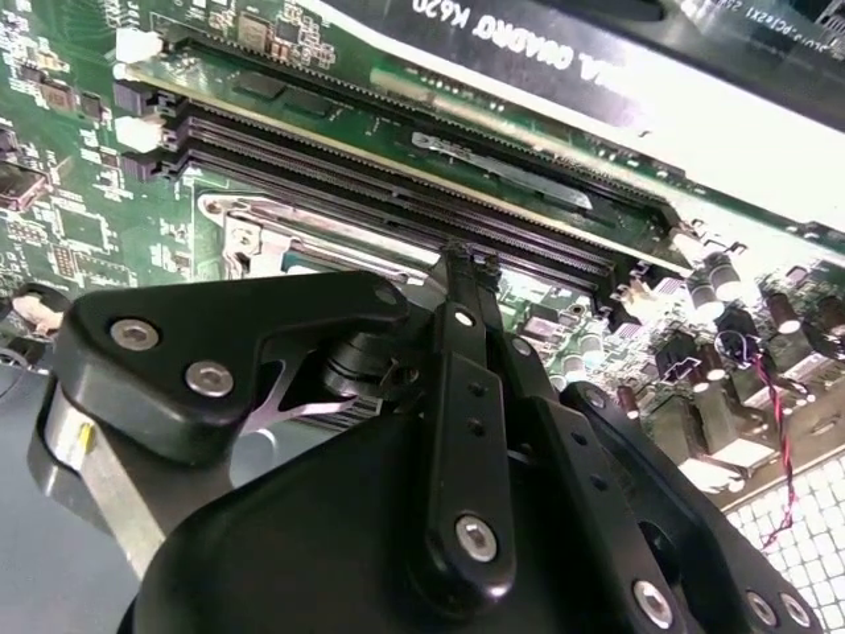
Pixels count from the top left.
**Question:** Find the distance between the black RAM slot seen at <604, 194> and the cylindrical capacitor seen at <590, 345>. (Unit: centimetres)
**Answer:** 6.2

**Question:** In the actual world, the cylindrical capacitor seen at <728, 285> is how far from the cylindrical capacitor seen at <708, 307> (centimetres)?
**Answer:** 0.9

